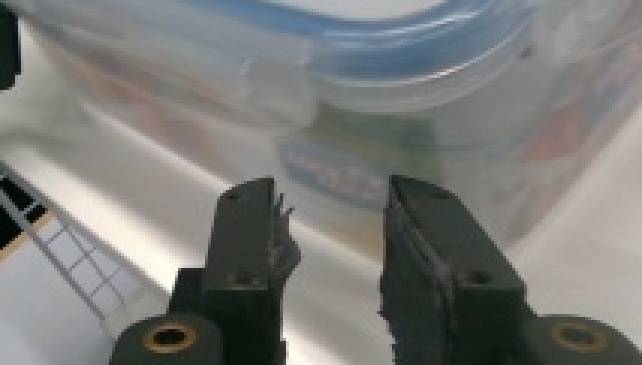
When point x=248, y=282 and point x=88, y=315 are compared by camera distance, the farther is point x=88, y=315.
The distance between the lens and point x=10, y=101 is 241 mm.
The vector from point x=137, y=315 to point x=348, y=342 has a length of 300 mm.
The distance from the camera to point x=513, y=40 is 105 mm.
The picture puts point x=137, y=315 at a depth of 406 mm.
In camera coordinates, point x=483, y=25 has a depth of 100 mm.
